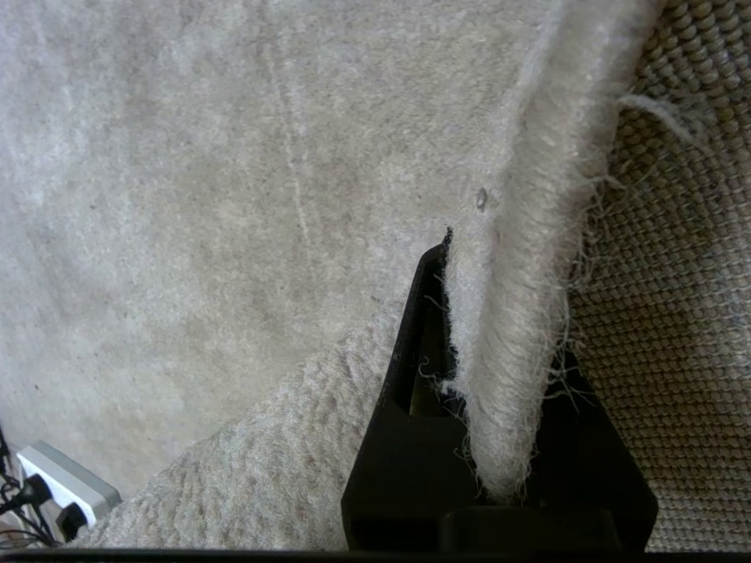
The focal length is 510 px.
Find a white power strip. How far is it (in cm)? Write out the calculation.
Pixel: (74, 485)
Endpoints: (53, 500), (78, 464)
Size in pixels = sqrt((78 - 53)^2 + (500 - 464)^2) = 44 px
Actual size ≈ 5.7 cm
Depth = focal length * actual size / size in pixels = 510 * 5.7 / 44 = 66.1 cm
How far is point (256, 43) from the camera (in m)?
0.274
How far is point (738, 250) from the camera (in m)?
0.141
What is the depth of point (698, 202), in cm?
14.2
